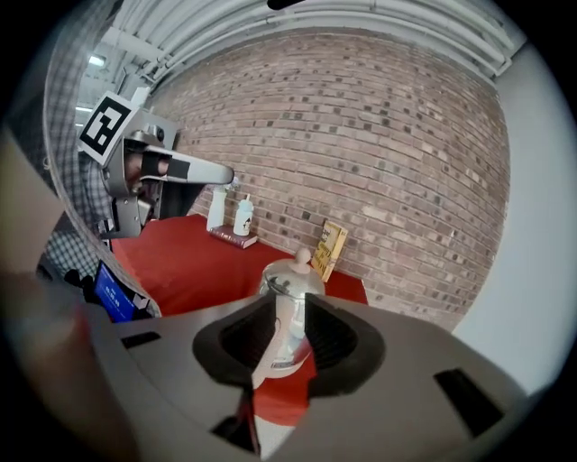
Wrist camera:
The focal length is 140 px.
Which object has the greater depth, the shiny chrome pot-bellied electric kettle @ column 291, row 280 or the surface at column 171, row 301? I think the surface at column 171, row 301.
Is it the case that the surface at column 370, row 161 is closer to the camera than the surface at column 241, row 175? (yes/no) Yes.
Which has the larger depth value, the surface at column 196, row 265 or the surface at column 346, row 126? The surface at column 346, row 126 is the farther one.
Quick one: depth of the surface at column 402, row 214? That's 20.7 in.
